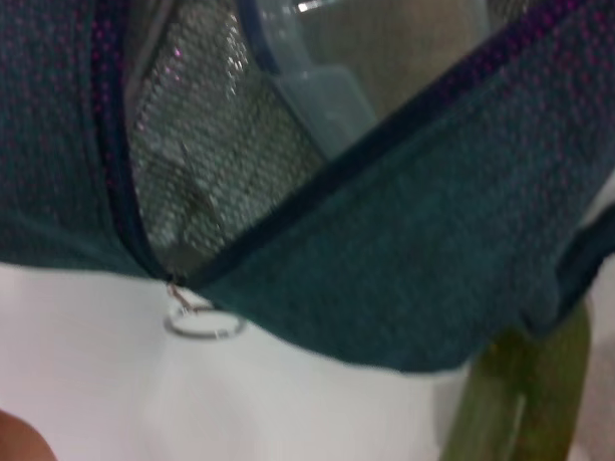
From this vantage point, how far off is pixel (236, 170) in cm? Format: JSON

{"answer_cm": 31.2}

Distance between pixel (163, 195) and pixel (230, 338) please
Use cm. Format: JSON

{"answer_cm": 8.7}

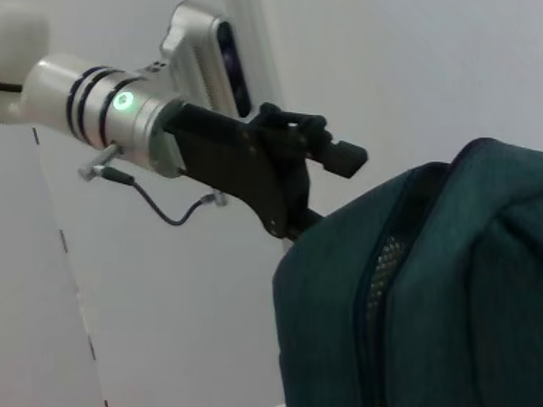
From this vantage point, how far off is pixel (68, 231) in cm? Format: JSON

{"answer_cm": 143.9}

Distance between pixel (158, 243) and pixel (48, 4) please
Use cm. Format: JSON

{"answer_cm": 42.0}

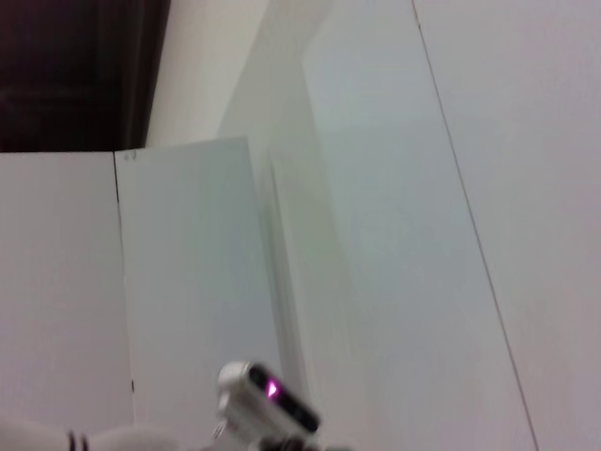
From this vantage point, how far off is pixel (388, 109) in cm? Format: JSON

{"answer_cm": 91.6}

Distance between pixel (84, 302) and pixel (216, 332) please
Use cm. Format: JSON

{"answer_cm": 32.1}

